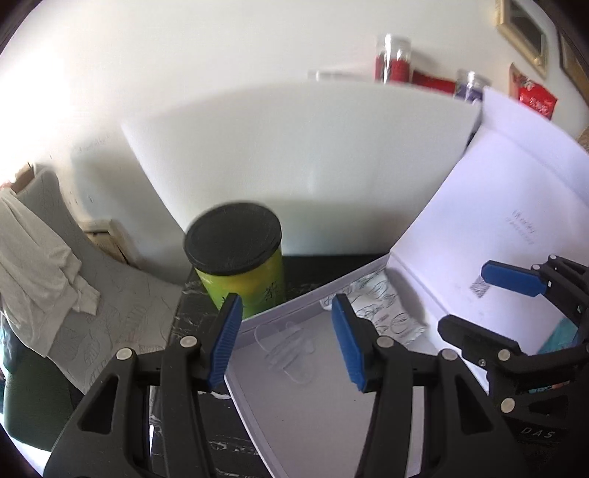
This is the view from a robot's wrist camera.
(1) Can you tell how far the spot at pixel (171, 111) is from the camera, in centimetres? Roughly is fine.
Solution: 12
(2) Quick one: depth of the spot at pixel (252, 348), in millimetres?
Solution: 229
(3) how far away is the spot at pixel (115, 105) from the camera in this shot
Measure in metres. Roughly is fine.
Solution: 0.32
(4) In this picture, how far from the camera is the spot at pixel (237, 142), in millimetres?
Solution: 164
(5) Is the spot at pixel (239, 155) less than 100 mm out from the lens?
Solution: no
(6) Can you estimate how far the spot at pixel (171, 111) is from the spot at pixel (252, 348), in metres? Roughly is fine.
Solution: 0.24
